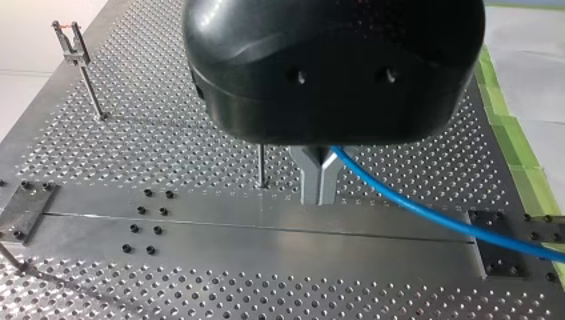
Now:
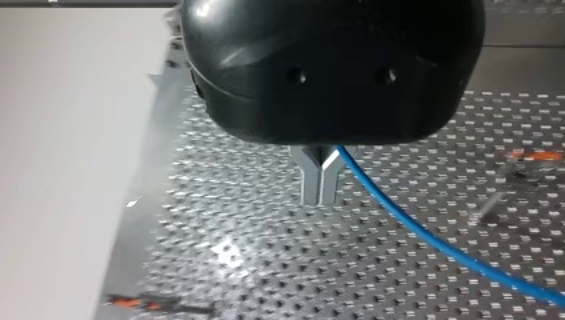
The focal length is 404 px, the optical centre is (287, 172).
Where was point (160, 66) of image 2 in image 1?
out of view
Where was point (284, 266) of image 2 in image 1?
out of view
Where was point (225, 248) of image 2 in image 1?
out of view
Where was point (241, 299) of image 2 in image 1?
out of view
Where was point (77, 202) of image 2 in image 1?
out of view
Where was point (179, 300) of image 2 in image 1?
out of view
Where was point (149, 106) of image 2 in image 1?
out of view
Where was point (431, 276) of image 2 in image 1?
out of view
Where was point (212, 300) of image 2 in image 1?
out of view
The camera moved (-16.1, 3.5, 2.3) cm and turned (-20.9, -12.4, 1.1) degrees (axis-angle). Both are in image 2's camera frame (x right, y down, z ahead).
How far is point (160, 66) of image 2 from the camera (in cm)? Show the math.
Same point in image 1: out of view, so can't triangulate
Estimated depth ~ 59.6 cm
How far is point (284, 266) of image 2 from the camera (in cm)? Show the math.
Same point in image 1: out of view, so can't triangulate
Estimated depth ~ 44.8 cm
